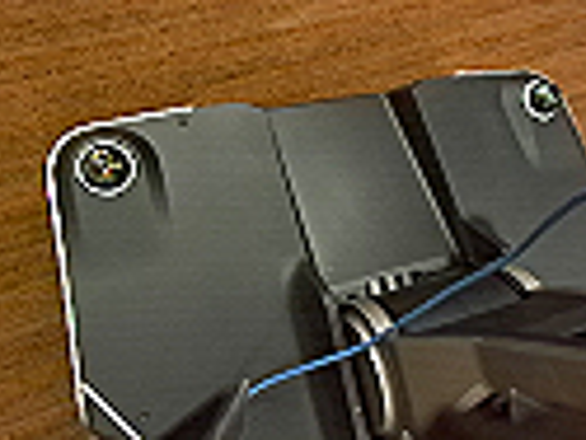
Quick sanity check: the spot at pixel [171, 311] more than 200 mm out from the camera? True or false? true
Quick sanity check: the spot at pixel [335, 325] more than 300 mm out from the camera? True or false? true
Quick sanity check: the spot at pixel [433, 119] more than 200 mm out from the camera? True or false? true
Quick sanity check: the spot at pixel [471, 212] more than 900 mm out from the camera? True or false? false
